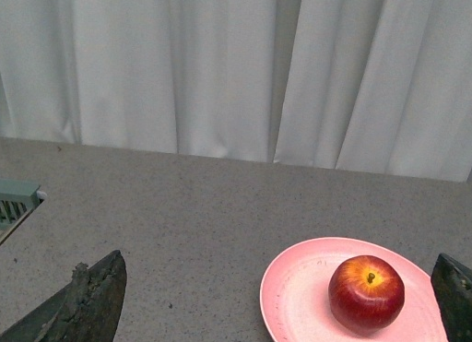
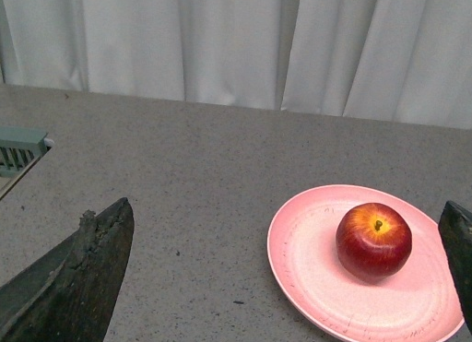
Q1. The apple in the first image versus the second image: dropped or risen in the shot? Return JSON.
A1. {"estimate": "dropped"}

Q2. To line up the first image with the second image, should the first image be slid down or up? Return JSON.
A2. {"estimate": "up"}

